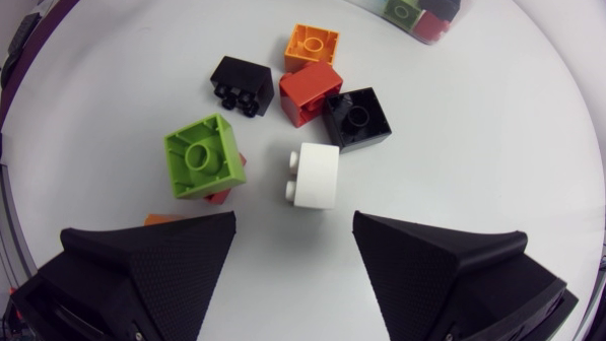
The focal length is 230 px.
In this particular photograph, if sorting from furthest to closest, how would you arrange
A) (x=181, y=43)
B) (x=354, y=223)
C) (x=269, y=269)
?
(x=181, y=43) → (x=269, y=269) → (x=354, y=223)

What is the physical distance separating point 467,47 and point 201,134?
0.863ft

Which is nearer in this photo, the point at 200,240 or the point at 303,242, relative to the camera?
the point at 200,240

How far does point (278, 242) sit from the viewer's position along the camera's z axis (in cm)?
13.4

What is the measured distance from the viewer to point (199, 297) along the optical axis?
0.234 ft

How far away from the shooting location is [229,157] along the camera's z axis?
9.8 cm

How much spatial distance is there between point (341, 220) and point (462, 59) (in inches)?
7.74

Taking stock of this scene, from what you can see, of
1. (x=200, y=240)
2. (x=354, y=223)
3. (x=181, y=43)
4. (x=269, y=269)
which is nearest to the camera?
(x=200, y=240)

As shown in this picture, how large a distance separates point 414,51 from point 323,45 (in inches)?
3.64

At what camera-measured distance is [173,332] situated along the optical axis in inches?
2.01

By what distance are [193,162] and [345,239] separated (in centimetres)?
9.7

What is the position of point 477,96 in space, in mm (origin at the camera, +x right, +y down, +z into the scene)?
(163, -65, 162)

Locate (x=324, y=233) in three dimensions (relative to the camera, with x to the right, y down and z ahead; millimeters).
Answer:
(13, 39, 136)

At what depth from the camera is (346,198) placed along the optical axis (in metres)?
0.141

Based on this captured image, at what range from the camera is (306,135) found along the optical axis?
14.7 cm

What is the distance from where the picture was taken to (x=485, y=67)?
17.1 cm

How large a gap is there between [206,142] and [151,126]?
0.262 ft

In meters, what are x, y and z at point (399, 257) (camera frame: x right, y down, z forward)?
(0.030, 0.028, 0.065)

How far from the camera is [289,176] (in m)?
0.142

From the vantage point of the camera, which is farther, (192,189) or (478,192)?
(478,192)

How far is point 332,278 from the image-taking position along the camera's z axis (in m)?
0.131

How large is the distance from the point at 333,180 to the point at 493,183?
0.152 metres

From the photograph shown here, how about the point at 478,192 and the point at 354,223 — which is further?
the point at 478,192
